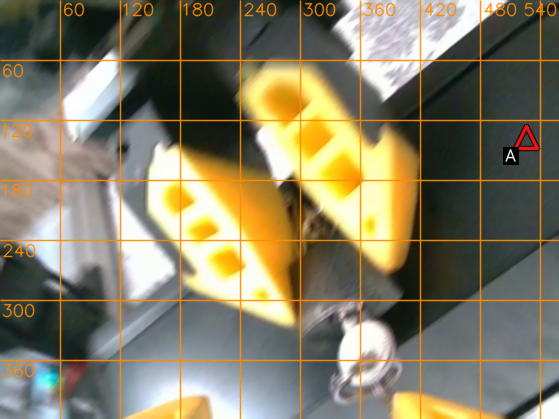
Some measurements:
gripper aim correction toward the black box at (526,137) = right: 7.1 cm / up: 4.2 cm
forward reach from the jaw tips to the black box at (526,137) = 7.1 cm
